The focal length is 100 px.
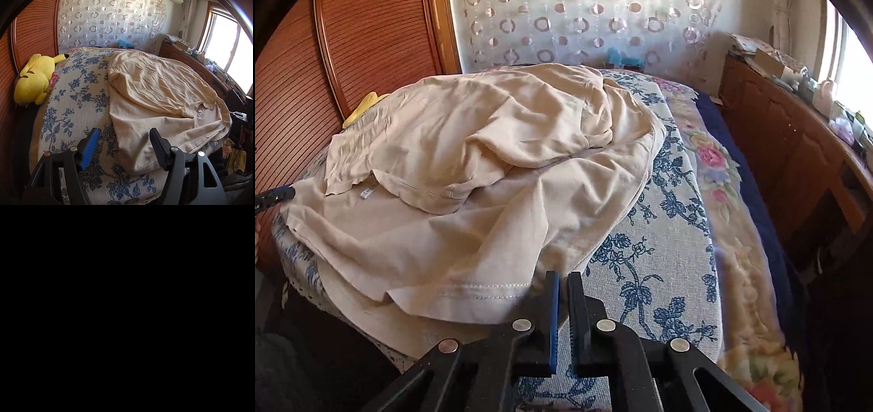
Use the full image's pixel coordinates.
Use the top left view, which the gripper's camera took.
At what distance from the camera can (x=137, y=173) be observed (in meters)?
0.094

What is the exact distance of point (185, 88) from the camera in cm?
24.2

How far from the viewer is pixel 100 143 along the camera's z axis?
124 millimetres

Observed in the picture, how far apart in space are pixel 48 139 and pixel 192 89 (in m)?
0.391

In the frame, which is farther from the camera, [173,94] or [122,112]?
[173,94]

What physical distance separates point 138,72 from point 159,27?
7.090ft

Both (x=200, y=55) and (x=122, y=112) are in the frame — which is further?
(x=200, y=55)

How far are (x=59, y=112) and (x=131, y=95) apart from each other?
0.130 m

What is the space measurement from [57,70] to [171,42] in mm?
2086

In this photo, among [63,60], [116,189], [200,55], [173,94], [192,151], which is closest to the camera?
[116,189]

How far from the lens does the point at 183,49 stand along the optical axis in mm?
1363

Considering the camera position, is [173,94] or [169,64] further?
[169,64]

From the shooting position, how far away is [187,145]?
0.428 ft

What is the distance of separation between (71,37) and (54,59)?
1.449 metres

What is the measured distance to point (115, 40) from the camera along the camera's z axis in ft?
5.395

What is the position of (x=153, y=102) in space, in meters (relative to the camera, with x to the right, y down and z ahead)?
(0.057, -0.008, 0.183)

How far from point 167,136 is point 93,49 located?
133.1cm

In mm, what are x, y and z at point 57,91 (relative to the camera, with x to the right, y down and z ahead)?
(-141, -32, 171)

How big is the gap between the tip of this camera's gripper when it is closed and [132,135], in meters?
0.018

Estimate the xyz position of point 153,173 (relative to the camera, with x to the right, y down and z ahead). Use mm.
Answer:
(41, 90, 106)

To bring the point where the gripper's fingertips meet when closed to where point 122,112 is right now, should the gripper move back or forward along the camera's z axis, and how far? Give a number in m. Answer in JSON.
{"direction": "forward", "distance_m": 0.031}

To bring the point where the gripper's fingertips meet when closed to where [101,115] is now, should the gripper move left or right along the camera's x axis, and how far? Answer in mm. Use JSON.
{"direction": "left", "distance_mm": 35}

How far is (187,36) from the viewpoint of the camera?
1.357 m

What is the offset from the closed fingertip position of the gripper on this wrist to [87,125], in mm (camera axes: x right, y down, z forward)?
(-55, -7, 7)

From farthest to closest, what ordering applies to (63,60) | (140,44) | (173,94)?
(140,44)
(63,60)
(173,94)

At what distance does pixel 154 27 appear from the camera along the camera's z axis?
57.90 inches

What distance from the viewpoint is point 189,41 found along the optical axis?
1.398m
